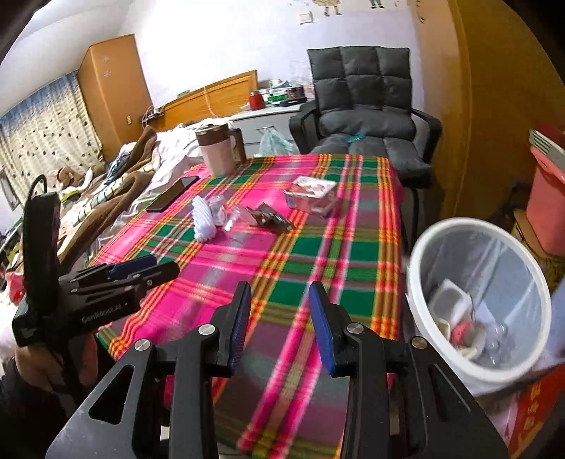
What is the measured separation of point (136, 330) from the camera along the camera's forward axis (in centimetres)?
16.9

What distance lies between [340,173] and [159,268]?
0.949 ft

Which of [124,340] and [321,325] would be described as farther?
[124,340]

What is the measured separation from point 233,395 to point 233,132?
390 millimetres

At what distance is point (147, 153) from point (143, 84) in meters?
0.822

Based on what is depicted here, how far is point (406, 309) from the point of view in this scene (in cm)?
15.8

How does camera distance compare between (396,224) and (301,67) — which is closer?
(396,224)

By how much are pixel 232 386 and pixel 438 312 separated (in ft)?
0.745

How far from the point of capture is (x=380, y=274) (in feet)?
0.573

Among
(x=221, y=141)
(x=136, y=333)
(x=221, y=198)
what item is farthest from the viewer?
(x=221, y=141)

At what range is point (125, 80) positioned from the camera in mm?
989

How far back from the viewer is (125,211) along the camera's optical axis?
539 mm

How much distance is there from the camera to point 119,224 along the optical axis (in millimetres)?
497

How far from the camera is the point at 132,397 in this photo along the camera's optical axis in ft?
0.131

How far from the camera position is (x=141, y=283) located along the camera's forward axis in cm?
15.2

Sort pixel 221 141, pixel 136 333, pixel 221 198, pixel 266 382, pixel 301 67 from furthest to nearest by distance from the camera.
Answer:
pixel 301 67 > pixel 221 141 > pixel 221 198 > pixel 136 333 > pixel 266 382

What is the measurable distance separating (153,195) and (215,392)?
623mm

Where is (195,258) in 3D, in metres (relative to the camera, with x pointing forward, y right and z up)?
(0.237, -0.094, -0.024)

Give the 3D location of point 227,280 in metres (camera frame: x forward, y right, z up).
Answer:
(0.203, -0.048, -0.041)

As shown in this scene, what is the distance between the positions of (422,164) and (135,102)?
1802 millimetres

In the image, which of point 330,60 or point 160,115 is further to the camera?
point 160,115

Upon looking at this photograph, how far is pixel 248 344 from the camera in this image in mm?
150

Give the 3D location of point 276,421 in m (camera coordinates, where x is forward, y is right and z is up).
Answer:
(0.103, 0.000, -0.119)
